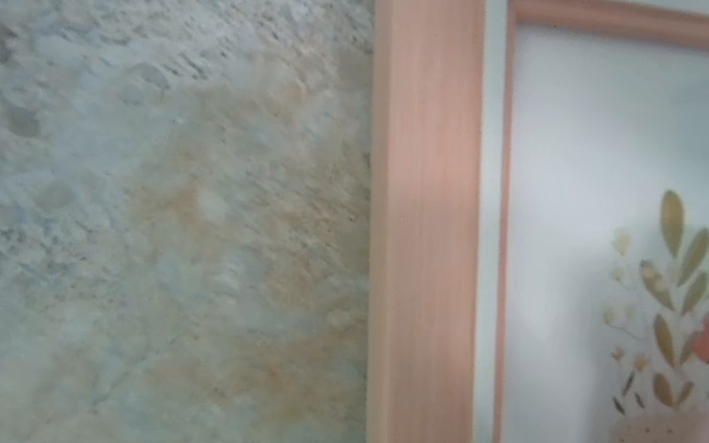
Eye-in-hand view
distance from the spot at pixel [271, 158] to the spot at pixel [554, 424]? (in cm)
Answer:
about 7.7 centimeters
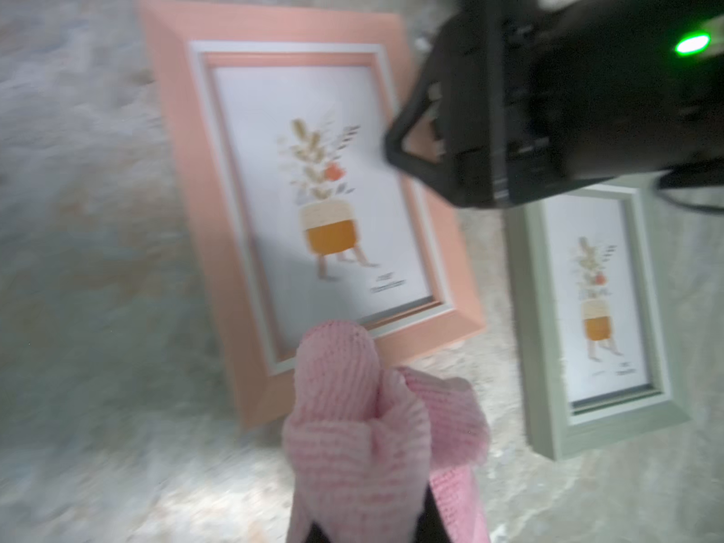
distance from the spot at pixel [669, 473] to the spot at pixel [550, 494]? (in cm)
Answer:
about 12.3 centimeters
